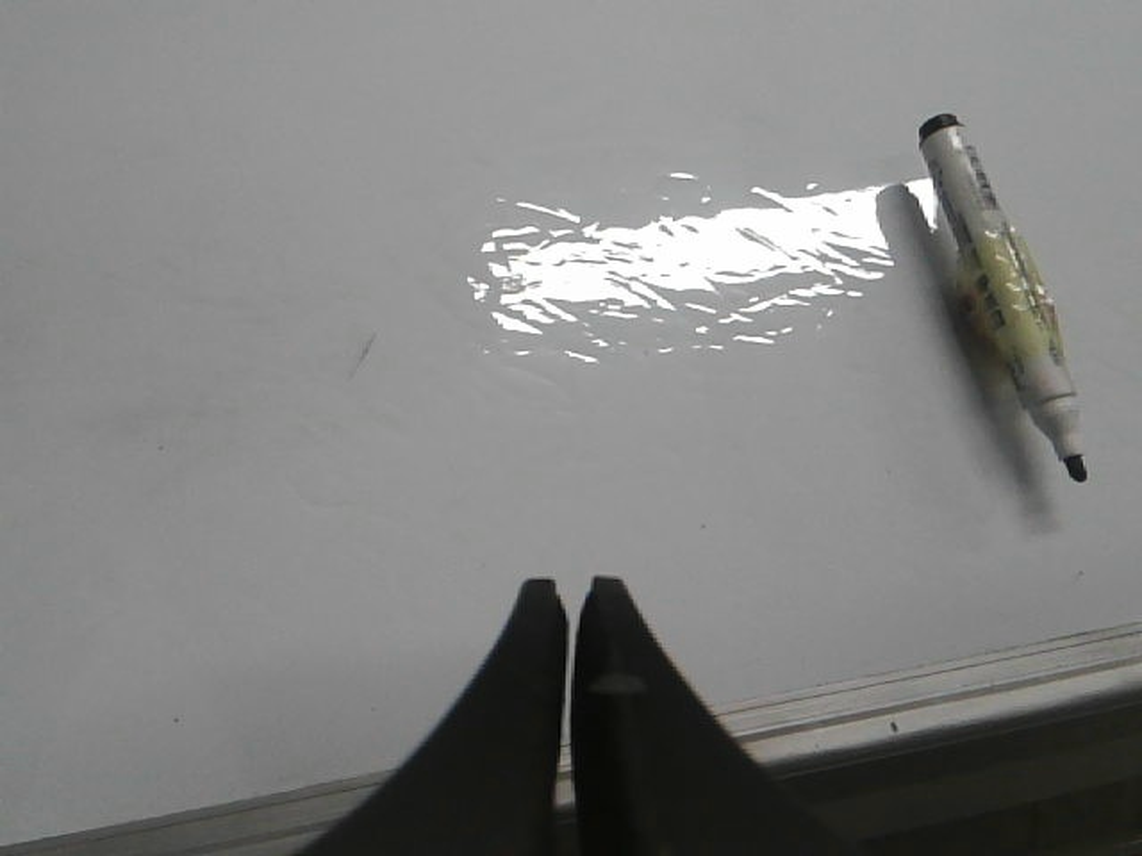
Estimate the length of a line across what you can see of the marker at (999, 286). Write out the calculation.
True size ~ 12.5 cm
Endpoints: (923, 123), (1086, 470)
Size in the image = sqrt((1086 - 923)**2 + (470 - 123)**2) = 383 px
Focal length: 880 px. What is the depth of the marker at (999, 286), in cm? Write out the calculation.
Distance = focal length * true size / size in the image = 880 * 12.5 / 383 = 28.7 cm
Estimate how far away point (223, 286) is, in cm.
29.1
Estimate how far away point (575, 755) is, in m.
0.104
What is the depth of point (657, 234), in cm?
30.9
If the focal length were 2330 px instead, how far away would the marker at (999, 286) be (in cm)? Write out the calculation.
Distance = focal length * true size / size in the image = 2330 * 12.5 / 383 = 76.0 cm
